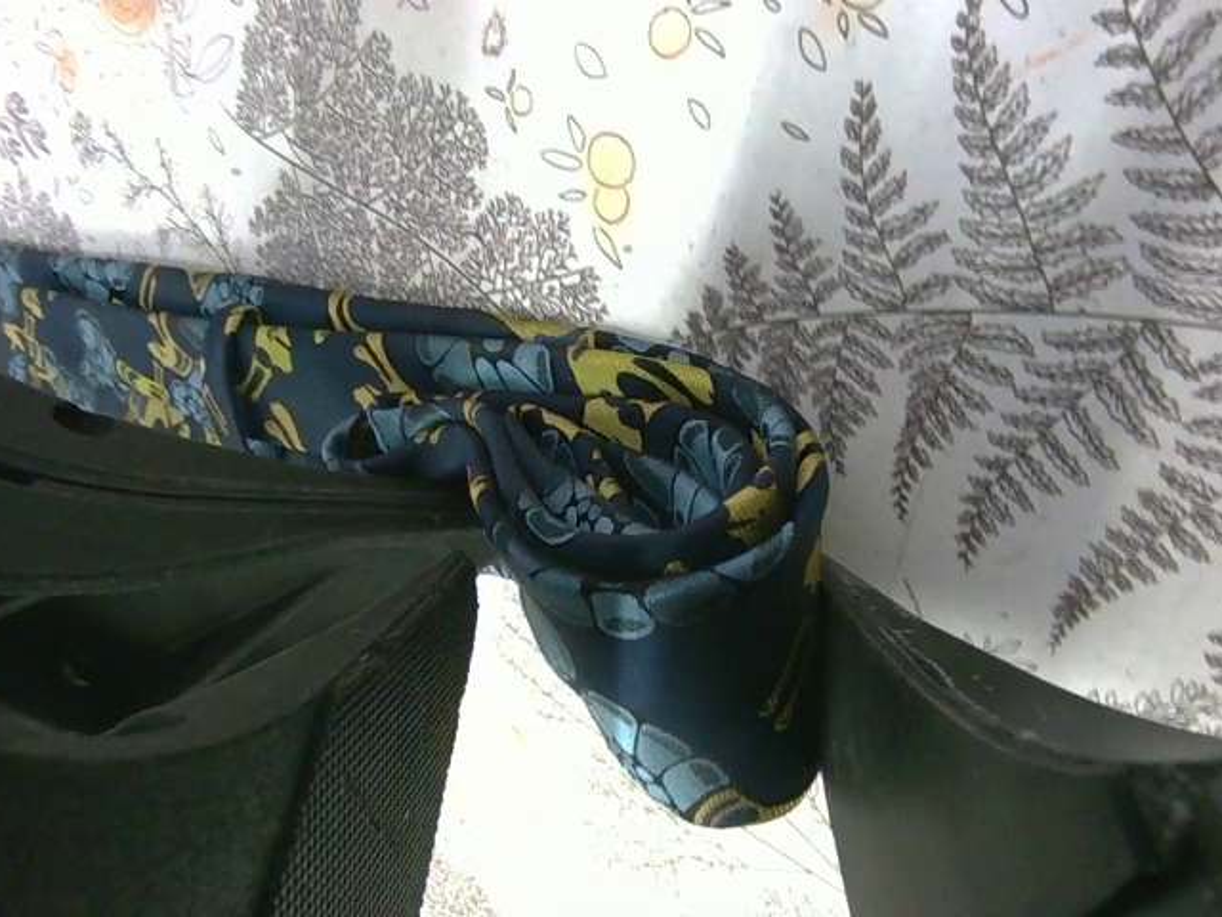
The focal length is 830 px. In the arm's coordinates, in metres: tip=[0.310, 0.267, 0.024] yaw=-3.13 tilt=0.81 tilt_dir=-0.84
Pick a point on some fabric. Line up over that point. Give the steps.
Fabric: at (636, 463)
Going straight down, the gripper lands at: (637, 569)
Offset right in the picture ≈ -0.001 m
Offset up in the picture ≈ 0.020 m
Picture right, in the arm's axes = (cos(yaw), sin(yaw)) = (cos(-3.13), sin(-3.13)) = (-1.000, -0.012)
Picture up, in the arm's axes = (-sin(yaw), cos(yaw)) = (0.012, -1.000)
Move = offset right × picture right + offset up × picture up = -0.001 × (-1.000, -0.012) + 0.020 × (0.012, -1.000) = (0.001, -0.020) m
New position = tip + move = (0.310, 0.267) + (0.001, -0.020) = (0.311, 0.247) m
Length of the move = √(0.001² + (-0.020)²) = 0.02002 m
Lined up already (within 0.02 m)? 0.02002 ≥ 0.02, so no
